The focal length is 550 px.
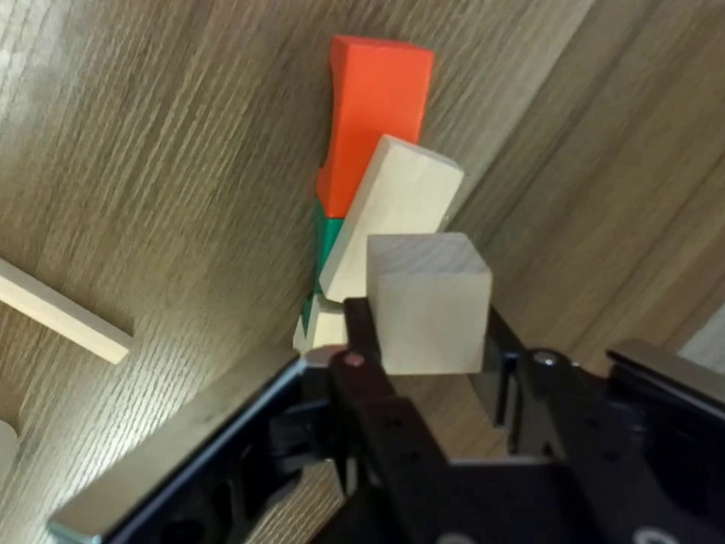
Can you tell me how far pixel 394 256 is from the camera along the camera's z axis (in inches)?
6.11

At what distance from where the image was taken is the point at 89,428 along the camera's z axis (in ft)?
0.85

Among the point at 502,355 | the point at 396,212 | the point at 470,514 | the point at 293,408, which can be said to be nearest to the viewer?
the point at 470,514

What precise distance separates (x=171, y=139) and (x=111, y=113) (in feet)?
0.07

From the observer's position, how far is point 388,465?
0.283ft

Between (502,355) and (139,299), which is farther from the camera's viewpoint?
(139,299)

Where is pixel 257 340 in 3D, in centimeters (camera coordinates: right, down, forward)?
(-4.9, 3.2, 25.5)

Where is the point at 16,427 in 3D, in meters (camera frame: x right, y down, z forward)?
(-0.163, 0.073, 0.251)

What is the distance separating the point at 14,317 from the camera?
0.23 m

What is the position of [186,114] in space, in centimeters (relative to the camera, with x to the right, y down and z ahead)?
(-6.5, -5.8, 20.1)

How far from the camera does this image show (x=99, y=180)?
0.20m

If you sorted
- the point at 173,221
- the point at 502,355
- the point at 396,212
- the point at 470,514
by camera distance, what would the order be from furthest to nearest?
the point at 173,221
the point at 396,212
the point at 502,355
the point at 470,514

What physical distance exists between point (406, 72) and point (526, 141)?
77 millimetres

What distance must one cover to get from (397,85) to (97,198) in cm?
12.1

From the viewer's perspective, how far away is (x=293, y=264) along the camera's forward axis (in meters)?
0.24

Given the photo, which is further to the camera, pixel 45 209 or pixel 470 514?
pixel 45 209

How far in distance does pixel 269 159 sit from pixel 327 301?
0.06 m

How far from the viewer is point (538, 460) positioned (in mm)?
100

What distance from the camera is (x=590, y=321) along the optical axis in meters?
0.29

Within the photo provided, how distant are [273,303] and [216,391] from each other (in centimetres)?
13.7

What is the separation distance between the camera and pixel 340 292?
0.660ft

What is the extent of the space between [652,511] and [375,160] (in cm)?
13.6

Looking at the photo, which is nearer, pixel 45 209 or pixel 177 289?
pixel 45 209
